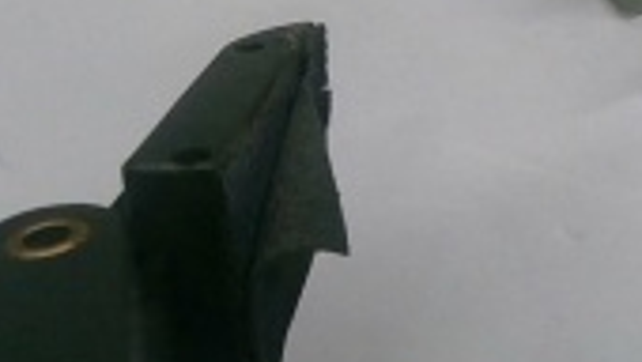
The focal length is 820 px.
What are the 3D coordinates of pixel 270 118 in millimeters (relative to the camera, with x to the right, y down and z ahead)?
(-5, -7, 90)

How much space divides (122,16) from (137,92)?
0.073 ft

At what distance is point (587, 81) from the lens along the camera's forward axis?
0.186 metres

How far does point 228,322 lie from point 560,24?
0.140 m

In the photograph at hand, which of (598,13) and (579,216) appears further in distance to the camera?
(598,13)

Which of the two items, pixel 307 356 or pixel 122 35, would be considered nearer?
pixel 307 356

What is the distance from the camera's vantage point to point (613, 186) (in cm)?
17.1

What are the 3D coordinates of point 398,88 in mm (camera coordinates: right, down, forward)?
(18, -21, 185)

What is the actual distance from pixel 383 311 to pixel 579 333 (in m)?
0.038

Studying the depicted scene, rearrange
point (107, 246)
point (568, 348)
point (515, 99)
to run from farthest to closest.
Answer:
point (515, 99), point (568, 348), point (107, 246)

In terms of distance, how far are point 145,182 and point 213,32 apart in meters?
0.119

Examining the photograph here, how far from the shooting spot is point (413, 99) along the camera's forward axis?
0.184m

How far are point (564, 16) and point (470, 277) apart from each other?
76 mm

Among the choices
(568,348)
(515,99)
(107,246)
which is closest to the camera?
(107,246)

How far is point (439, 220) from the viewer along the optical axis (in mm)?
168

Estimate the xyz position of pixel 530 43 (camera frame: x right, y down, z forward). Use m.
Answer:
(0.050, -0.033, 0.192)

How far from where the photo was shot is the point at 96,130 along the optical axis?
0.589 feet

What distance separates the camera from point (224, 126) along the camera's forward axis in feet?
0.281

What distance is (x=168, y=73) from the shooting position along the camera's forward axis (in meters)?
0.187

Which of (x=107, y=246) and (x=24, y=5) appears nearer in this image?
(x=107, y=246)

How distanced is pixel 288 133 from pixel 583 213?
9.3 cm

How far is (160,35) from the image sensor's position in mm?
193

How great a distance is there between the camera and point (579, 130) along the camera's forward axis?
179mm
